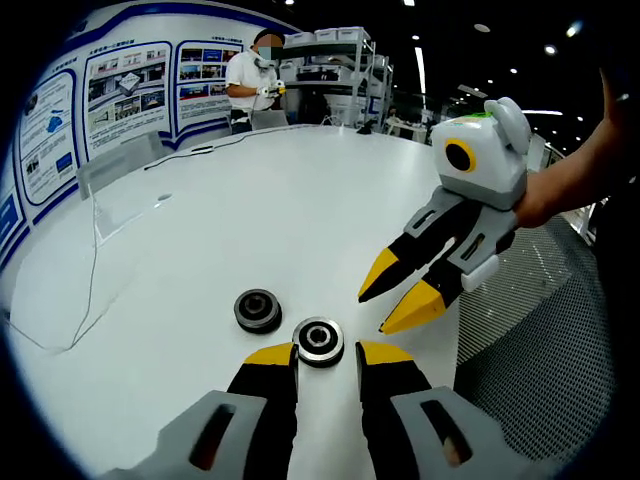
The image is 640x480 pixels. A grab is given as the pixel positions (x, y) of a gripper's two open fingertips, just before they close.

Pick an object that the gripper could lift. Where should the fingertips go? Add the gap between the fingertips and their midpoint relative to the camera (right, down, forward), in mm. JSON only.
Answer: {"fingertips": [[227, 323], [292, 305]], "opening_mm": 66, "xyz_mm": [-62, 66, 186]}

